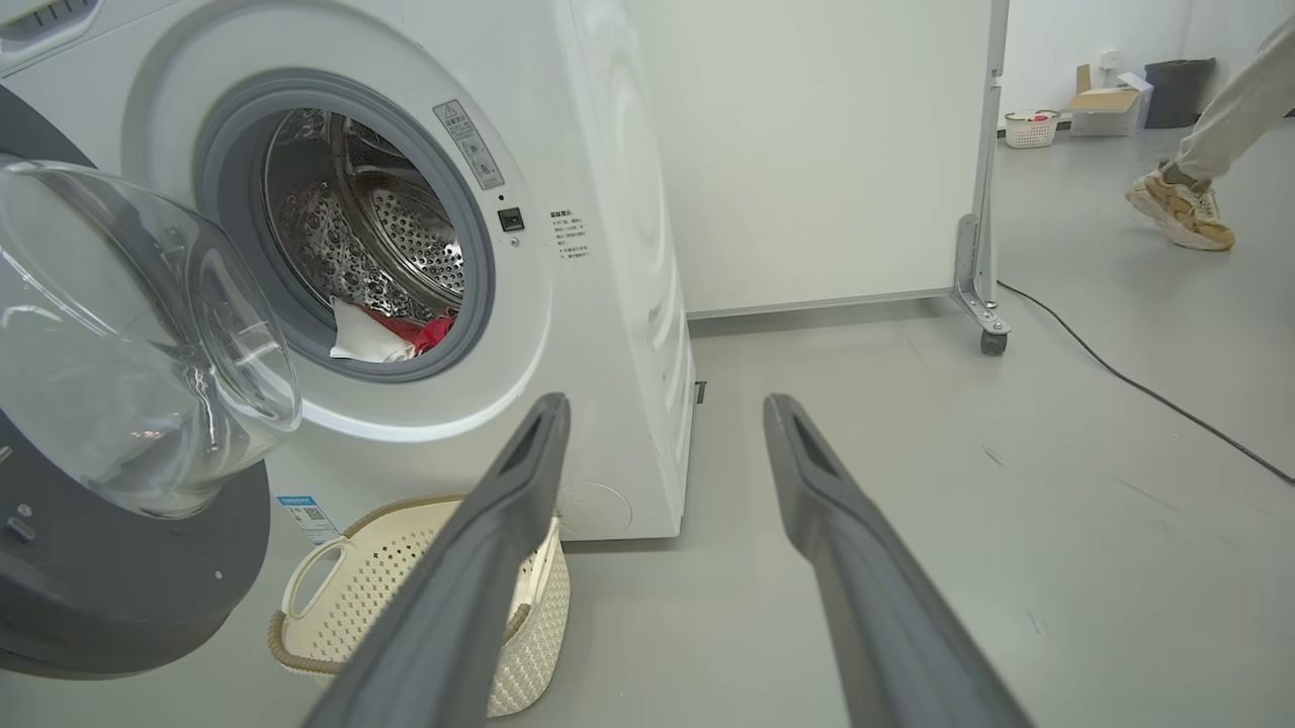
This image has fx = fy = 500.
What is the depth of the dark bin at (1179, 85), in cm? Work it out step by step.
Actual size ≈ 21.6 cm
Opposite edges: (1179, 60), (1180, 127)
Apparent size = √((1180 - 1179)² + (127 - 60)²) = 67 px
Depth = focal length × actual size / apparent size = 500 × 21.6 / 67 = 161.2 cm
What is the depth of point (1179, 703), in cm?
34.0
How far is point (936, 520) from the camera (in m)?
0.539
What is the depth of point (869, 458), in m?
0.644
